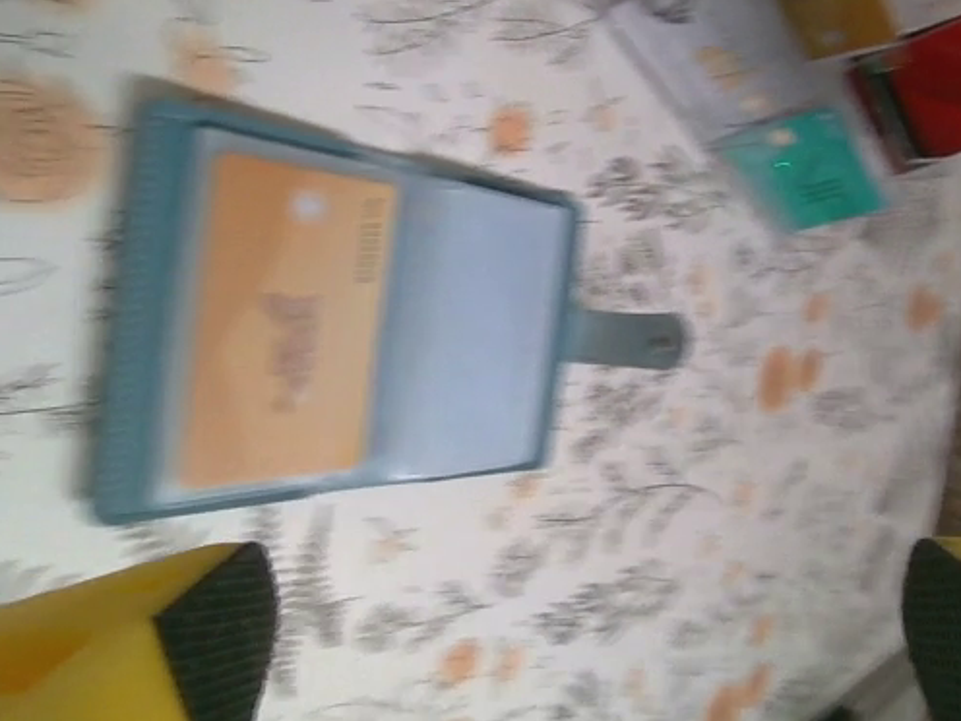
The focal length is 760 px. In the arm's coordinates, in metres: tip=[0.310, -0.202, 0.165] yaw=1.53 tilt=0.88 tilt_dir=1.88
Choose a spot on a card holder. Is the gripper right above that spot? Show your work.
Card holder: at (471, 328)
Going straight down, the gripper lands at: (171, 380)
Gap right in the image ~ 0.093 m
Gap up in the image ~ -0.004 m
Image right, in the arm's axes = (cos(yaw), sin(yaw)) = (cos(1.53), sin(1.53)) = (0.041, 0.999)
Image up, in the arm's axes = (-sin(yaw), cos(yaw)) = (-0.999, 0.041)
Move = gap right * image right + gap up * image up = 0.093 * (0.041, 0.999) + (-0.004) * (-0.999, 0.041) = (0.008, 0.093) m
New position = tip + move = (0.310, -0.202) + (0.008, 0.093) = (0.318, -0.109) m
Length of the move = sqrt(0.008**2 + 0.093**2) = 0.093 m
Lined up (within 0.02 m)? 0.093 >= 0.02, so no
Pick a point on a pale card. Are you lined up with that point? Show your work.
Pale card: at (723, 37)
Going straight down, the gripper lands at: (171, 380)
Gap right in the image ~ 0.205 m
Gap up in the image ~ 0.096 m
Image right, in the arm's axes = (cos(yaw), sin(yaw)) = (cos(1.53), sin(1.53)) = (0.041, 0.999)
Image up, in the arm's axes = (-sin(yaw), cos(yaw)) = (-0.999, 0.041)
Move = gap right * image right + gap up * image up = 0.205 * (0.041, 0.999) + 0.096 * (-0.999, 0.041) = (-0.087, 0.209) m
New position = tip + move = (0.310, -0.202) + (-0.087, 0.209) = (0.223, 0.007) m
Length of the move = sqrt((-0.087)**2 + 0.209**2) = 0.226 m
Lined up (within 0.02 m)? 0.226 >= 0.02, so no
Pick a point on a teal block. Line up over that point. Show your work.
Teal block: at (810, 167)
Going straight down, the gripper lands at: (171, 380)
Gap right in the image ~ 0.280 m
Gap up in the image ~ 0.044 m
Image right, in the arm's axes = (cos(yaw), sin(yaw)) = (cos(1.53), sin(1.53)) = (0.041, 0.999)
Image up, in the arm's axes = (-sin(yaw), cos(yaw)) = (-0.999, 0.041)
Move = gap right * image right + gap up * image up = 0.280 * (0.041, 0.999) + 0.044 * (-0.999, 0.041) = (-0.032, 0.282) m
New position = tip + move = (0.310, -0.202) + (-0.032, 0.282) = (0.278, 0.080) m
Length of the move = sqrt((-0.032)**2 + 0.282**2) = 0.284 m
Lined up already (within 0.02 m)? 0.284 >= 0.02, so no
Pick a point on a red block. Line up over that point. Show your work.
Red block: at (936, 86)
Going straight down, the gripper lands at: (171, 380)
Gap right in the image ~ 0.307 m
Gap up in the image ~ 0.081 m
Image right, in the arm's axes = (cos(yaw), sin(yaw)) = (cos(1.53), sin(1.53)) = (0.041, 0.999)
Image up, in the arm's axes = (-sin(yaw), cos(yaw)) = (-0.999, 0.041)
Move = gap right * image right + gap up * image up = 0.307 * (0.041, 0.999) + 0.081 * (-0.999, 0.041) = (-0.068, 0.310) m
New position = tip + move = (0.310, -0.202) + (-0.068, 0.310) = (0.242, 0.108) m
Length of the move = sqrt((-0.068)**2 + 0.310**2) = 0.317 m
Lined up already (within 0.02 m)? 0.317 >= 0.02, so no
